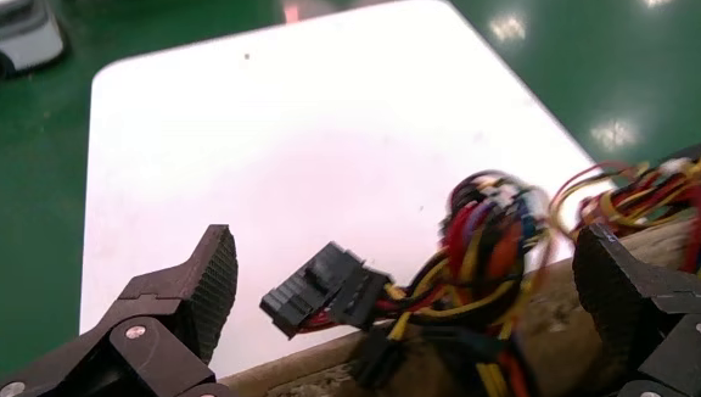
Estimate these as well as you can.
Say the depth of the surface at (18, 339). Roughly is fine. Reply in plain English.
I'd say 131 centimetres.
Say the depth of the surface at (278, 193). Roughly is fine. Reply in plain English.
I'd say 60 centimetres.
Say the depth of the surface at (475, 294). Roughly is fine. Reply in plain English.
I'd say 16 centimetres.
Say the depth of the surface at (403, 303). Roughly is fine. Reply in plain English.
I'd say 18 centimetres.
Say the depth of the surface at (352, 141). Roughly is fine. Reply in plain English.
I'd say 65 centimetres.
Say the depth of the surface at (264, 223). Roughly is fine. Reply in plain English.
I'd say 57 centimetres.
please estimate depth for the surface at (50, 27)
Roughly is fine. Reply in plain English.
About 206 centimetres.
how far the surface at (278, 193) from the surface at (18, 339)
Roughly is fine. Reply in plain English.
Somewhere around 108 centimetres.
